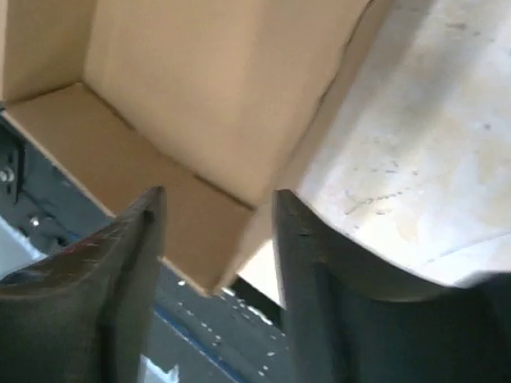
**Check: the cardboard at column 172, row 23 lies to the left of the end effector? (yes/no)**
Yes.

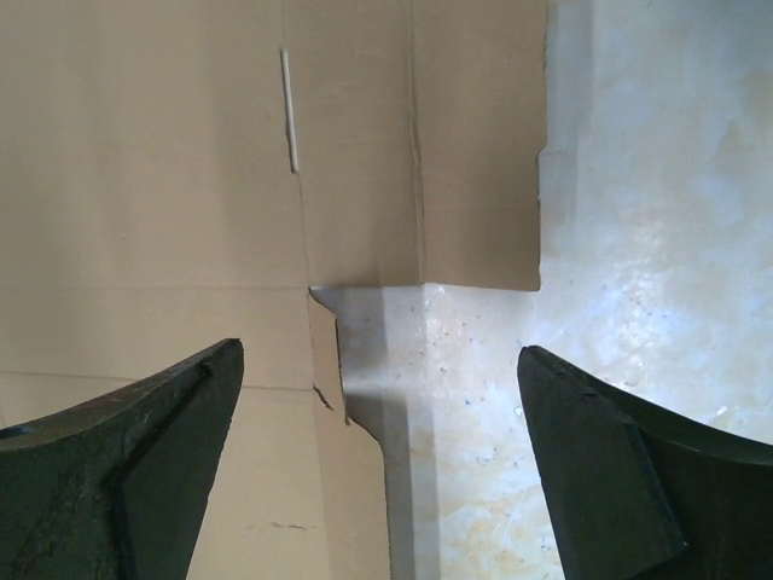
**Check: the cardboard at column 170, row 226 lies to the left of the end effector? (yes/no)**
Yes.

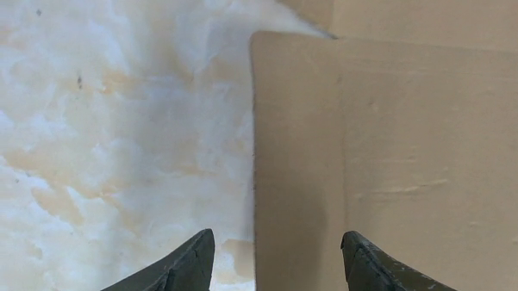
**Check: the cardboard at column 402, row 131 lies to the left of the end effector? (yes/no)**
No.

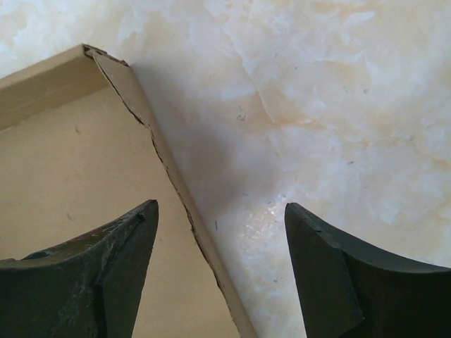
**Check: the cardboard at column 80, row 158 lies to the left of the end effector? (yes/no)**
Yes.

